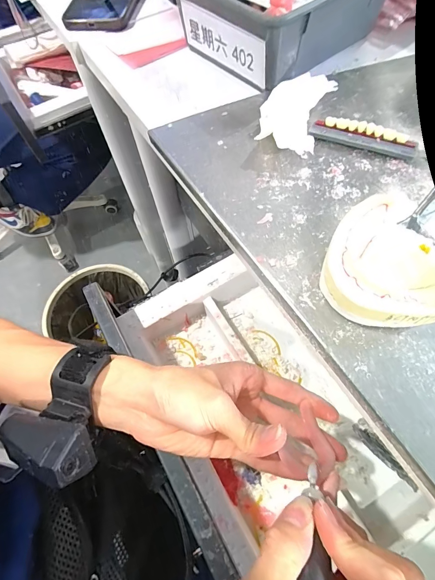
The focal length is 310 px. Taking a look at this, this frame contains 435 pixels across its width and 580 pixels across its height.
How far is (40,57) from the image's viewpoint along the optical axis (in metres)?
0.623

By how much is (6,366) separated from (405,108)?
396 millimetres

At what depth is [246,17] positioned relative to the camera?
0.845ft

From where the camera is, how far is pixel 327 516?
16.6 centimetres

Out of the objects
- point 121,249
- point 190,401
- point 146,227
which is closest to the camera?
point 190,401

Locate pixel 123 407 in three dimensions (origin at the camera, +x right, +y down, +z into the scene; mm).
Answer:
(-68, 85, 226)

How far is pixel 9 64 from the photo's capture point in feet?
2.084

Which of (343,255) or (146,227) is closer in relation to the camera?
(343,255)

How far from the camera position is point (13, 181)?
1.020m

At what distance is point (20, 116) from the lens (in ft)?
1.703

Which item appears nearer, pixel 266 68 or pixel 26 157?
pixel 266 68

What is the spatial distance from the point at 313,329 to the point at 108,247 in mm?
1222

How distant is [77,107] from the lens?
0.558 metres

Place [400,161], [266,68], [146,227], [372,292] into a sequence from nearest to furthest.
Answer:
[372,292], [400,161], [266,68], [146,227]

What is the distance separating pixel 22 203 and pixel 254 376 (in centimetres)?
111.6

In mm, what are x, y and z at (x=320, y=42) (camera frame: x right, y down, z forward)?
(97, -233, 295)

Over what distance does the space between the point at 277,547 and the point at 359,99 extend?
339mm

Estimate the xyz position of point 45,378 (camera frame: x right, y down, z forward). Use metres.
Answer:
(-0.134, 0.069, 0.243)

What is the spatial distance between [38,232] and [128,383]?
113.6 cm

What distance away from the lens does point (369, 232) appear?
18.8 centimetres

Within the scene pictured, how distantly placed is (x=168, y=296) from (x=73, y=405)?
0.516 ft

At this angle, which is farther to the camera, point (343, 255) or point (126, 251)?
point (126, 251)

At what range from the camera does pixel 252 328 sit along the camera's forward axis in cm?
36.9
